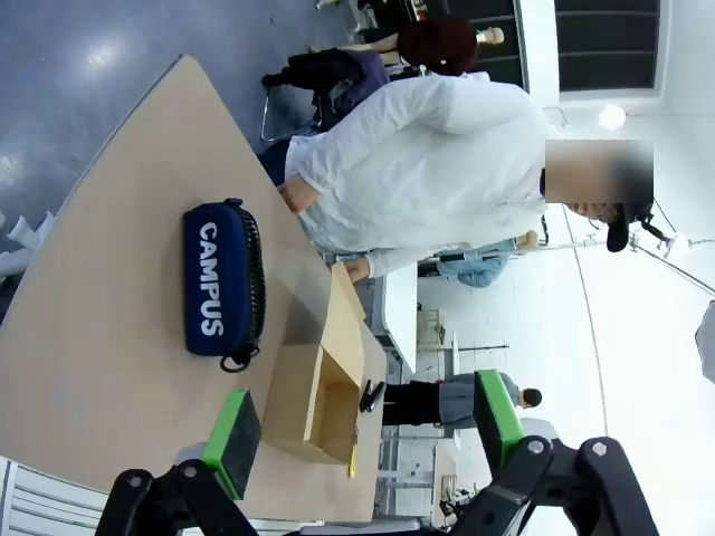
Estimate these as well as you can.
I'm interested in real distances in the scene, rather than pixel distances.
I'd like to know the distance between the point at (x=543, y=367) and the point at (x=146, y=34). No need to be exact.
455 cm
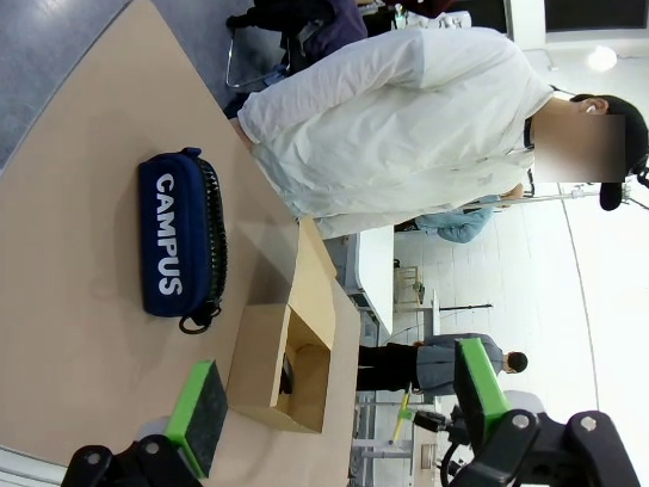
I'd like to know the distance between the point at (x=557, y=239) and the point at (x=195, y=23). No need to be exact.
413 cm
